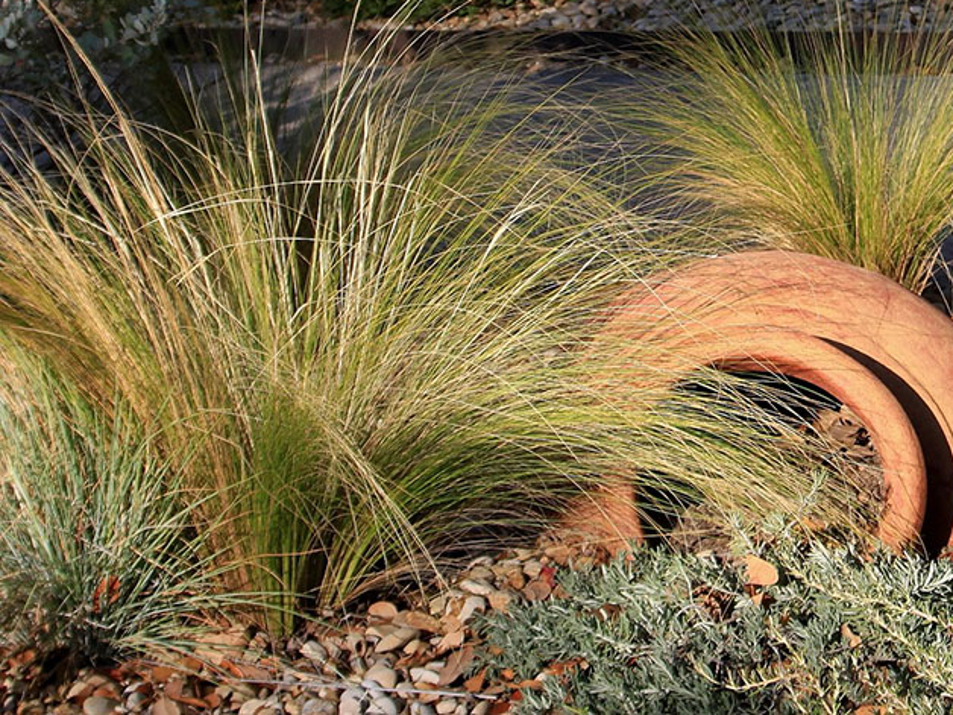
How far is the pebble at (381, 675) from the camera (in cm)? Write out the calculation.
Opposite edges: (363, 676), (398, 676)
True span ≈ 5.7 cm
Apparent span = 398 − 363 = 35 px
Focal length ≈ 1310 px
Distance from the camera = focal length × true span ÷ apparent span = 1310 × 5.7 ÷ 35 = 213.3 cm
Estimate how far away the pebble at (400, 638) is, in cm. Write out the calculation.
Opposite edges: (376, 653), (412, 628)
True span ≈ 7.5 cm
Apparent span = √((412 − 376)² + (653 − 628)²) = 44 px
Distance from the camera = focal length × true span ÷ apparent span = 1310 × 7.5 ÷ 44 = 223.3 cm
